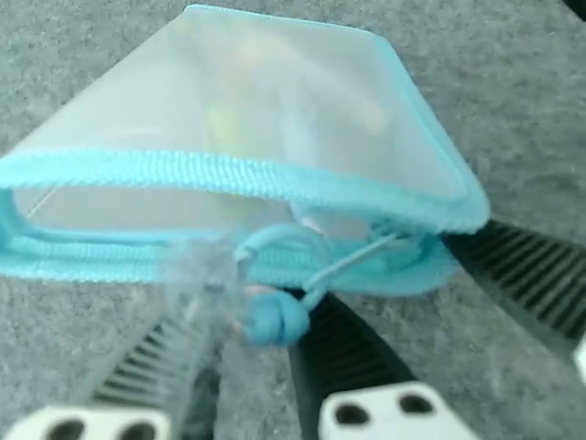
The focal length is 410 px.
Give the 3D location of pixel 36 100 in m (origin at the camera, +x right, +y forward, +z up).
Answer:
(-0.160, 0.260, 0.077)

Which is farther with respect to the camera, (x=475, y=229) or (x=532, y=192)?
(x=532, y=192)

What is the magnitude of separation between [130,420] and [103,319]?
17.3cm

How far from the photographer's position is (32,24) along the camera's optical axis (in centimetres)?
27.5

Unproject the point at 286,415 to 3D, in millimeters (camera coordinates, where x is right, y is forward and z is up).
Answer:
(-3, 199, -92)

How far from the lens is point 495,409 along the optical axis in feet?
0.62

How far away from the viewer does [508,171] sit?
212 millimetres

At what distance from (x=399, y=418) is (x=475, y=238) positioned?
5.6 cm

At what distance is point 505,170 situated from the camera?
0.697ft

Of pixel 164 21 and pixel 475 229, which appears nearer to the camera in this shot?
pixel 475 229

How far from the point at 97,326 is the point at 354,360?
0.18 meters

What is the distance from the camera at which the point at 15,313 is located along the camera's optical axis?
0.742 ft

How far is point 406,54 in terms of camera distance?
0.774 ft

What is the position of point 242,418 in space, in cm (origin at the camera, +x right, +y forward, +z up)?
(-2.4, 20.2, -9.5)

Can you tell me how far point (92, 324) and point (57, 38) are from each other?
0.611 feet

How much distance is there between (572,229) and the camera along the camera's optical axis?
0.20 m

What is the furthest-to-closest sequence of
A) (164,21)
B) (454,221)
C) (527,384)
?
(164,21), (527,384), (454,221)

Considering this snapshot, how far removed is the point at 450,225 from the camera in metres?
0.10

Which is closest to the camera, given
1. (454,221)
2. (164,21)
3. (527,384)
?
(454,221)

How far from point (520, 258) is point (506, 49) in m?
0.18

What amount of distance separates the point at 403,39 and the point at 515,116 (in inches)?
2.97

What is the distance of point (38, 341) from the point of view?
8.69 inches

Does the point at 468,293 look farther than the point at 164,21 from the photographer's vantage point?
No
